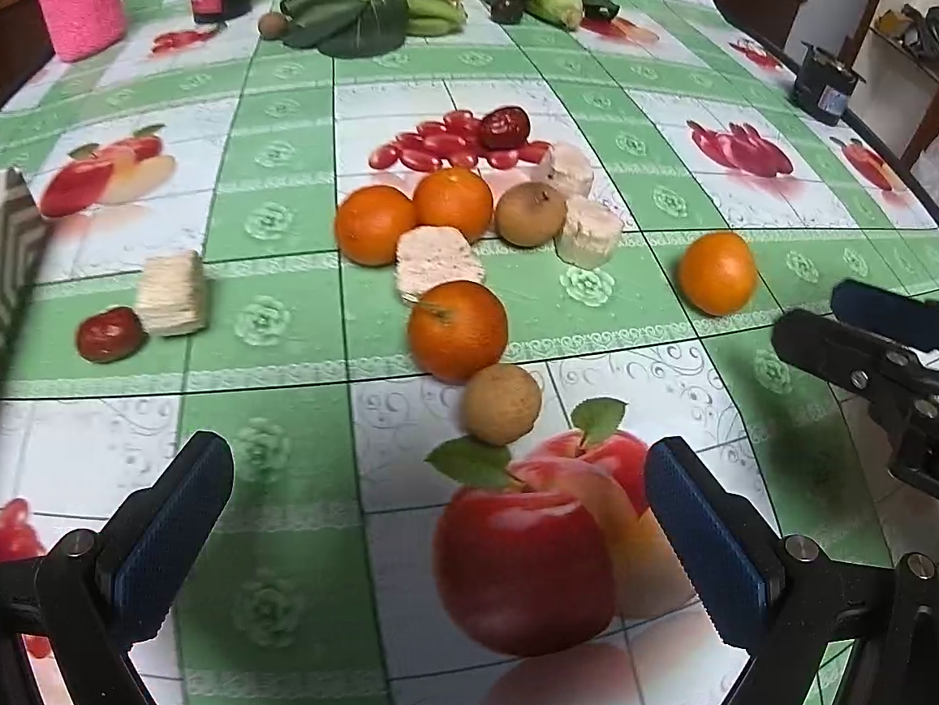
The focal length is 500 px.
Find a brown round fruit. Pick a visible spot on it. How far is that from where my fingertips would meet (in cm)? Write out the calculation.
Where the fingertips would meet: at (436, 436), depth ≈ 13.1 cm
Brown round fruit: at (531, 209), depth ≈ 18.8 cm
Ahead = object depth - fingertip depth = 18.8 - 13.1 = 5.7 cm
Right of the fingertips ≈ 3.6 cm
Down from the fingertips ≈ -7.2 cm
Distance = sqrt(ahead^2 + right^2 + down^2) = sqrt(5.7^2 + 3.6^2 + (-7.2)^2) = 9.9 cm
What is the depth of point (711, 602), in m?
0.070
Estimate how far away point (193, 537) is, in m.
0.084
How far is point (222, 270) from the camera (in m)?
0.188
